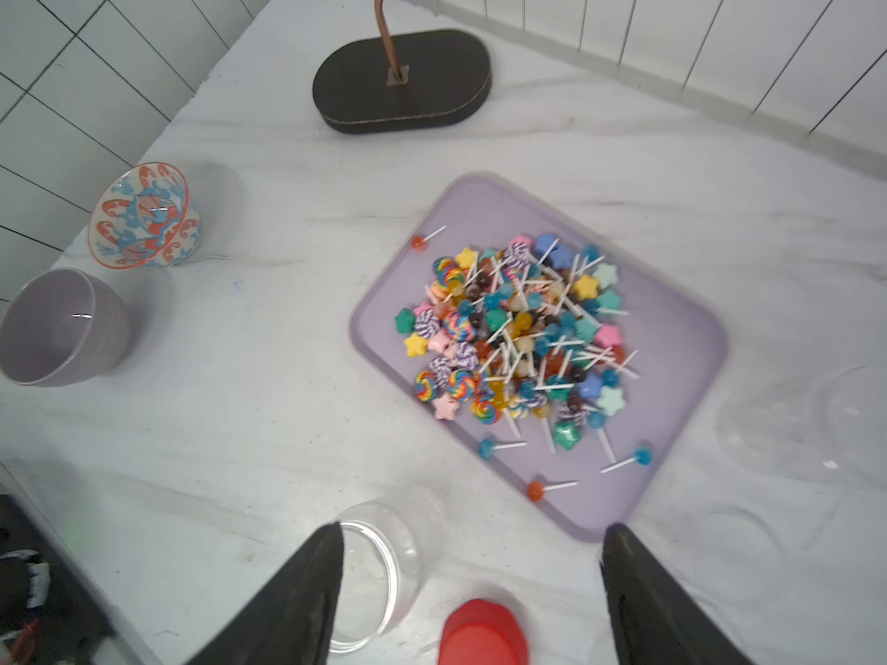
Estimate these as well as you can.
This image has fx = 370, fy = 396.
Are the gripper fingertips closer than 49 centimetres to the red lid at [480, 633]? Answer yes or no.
Yes
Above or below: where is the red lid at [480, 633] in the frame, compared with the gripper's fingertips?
Below
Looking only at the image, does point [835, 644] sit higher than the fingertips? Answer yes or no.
No
